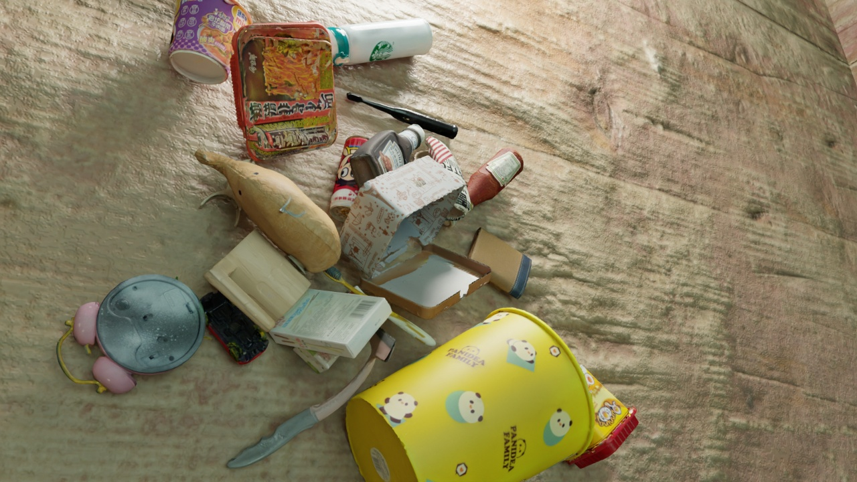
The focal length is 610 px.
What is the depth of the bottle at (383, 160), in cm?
97.2
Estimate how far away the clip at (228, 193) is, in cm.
86.3
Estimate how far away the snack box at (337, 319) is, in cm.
79.8
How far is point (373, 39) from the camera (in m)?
1.038
